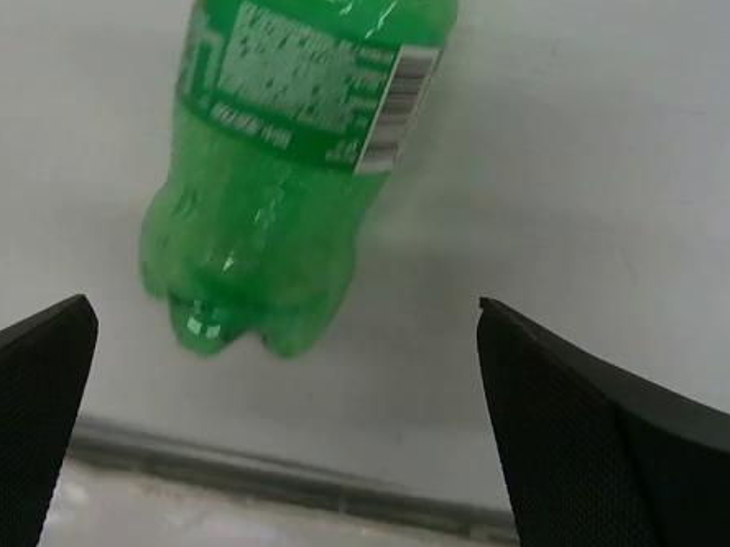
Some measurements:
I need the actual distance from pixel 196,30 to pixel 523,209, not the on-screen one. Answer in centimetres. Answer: 11.6 centimetres.
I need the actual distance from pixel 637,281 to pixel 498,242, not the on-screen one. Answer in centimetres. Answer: 4.7 centimetres.
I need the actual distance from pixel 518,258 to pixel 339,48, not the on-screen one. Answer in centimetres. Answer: 10.9 centimetres.
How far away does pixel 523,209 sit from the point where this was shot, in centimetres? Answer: 20.8 centimetres.
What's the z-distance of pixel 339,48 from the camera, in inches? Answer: 5.2 inches.
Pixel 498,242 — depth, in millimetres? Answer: 214 millimetres.
